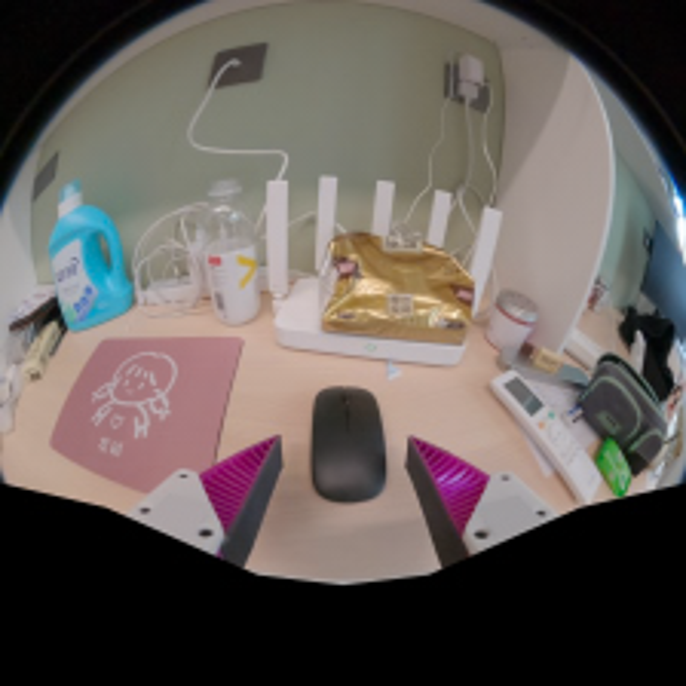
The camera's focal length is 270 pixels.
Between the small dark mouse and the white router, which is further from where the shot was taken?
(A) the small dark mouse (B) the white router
B
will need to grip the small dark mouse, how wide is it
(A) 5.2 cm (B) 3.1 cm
A
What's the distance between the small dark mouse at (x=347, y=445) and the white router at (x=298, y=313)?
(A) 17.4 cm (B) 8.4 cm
A
